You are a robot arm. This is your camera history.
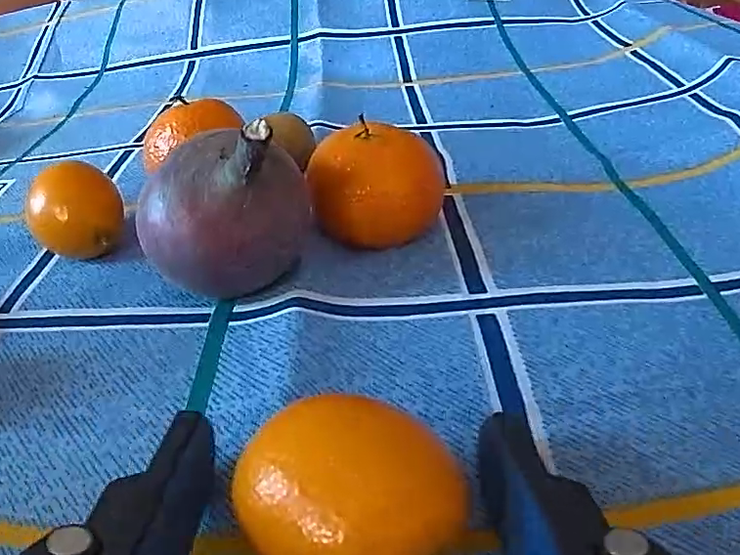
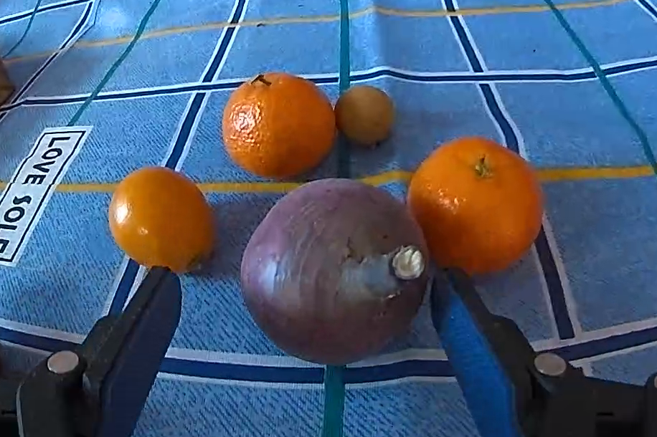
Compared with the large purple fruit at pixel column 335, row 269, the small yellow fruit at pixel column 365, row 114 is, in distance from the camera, farther.
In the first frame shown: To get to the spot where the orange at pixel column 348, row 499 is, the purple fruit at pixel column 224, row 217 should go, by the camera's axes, 0.03 m to the right, 0.05 m down and 0.07 m back.
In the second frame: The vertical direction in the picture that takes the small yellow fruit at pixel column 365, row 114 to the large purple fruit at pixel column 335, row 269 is down.
